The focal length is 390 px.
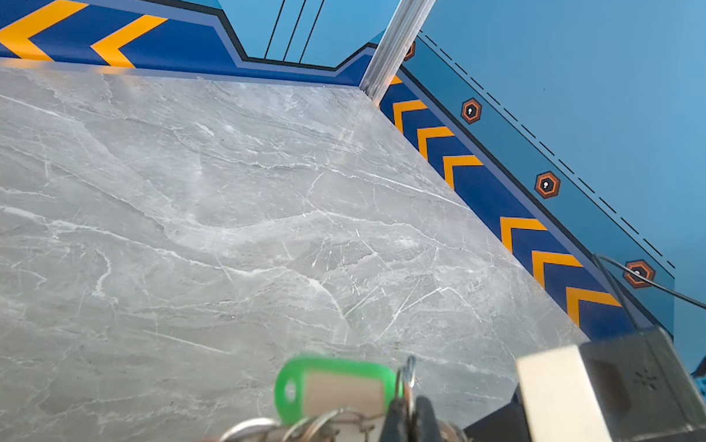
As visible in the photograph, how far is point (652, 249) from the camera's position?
1.839ft

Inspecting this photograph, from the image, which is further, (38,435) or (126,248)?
(126,248)

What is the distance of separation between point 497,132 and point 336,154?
317mm

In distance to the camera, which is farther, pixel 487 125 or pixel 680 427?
pixel 487 125

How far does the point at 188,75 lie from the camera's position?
22.22 inches

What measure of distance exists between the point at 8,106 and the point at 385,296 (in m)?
0.398

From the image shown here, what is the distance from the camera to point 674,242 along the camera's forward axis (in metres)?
0.537

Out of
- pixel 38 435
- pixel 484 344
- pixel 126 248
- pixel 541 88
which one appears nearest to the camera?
pixel 38 435

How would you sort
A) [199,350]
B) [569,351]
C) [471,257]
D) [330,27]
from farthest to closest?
[330,27] → [471,257] → [199,350] → [569,351]

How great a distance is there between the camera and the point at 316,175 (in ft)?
1.784

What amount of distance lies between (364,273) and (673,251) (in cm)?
48.9

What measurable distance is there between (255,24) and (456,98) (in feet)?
1.247

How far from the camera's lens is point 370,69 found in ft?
2.747

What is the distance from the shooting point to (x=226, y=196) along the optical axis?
0.450m

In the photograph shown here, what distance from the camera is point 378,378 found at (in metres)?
0.116

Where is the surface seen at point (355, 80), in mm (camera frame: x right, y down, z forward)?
(9, -288, 843)

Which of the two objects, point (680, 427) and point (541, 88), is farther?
point (541, 88)

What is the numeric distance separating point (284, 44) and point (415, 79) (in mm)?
280

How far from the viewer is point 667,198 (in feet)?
1.747

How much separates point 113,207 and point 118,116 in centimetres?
12.8

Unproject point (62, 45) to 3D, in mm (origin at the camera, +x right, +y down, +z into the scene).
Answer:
(-327, -190, 492)

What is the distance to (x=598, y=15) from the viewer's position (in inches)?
21.54

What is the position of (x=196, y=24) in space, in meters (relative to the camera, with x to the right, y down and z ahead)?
(-0.210, -0.255, 0.561)
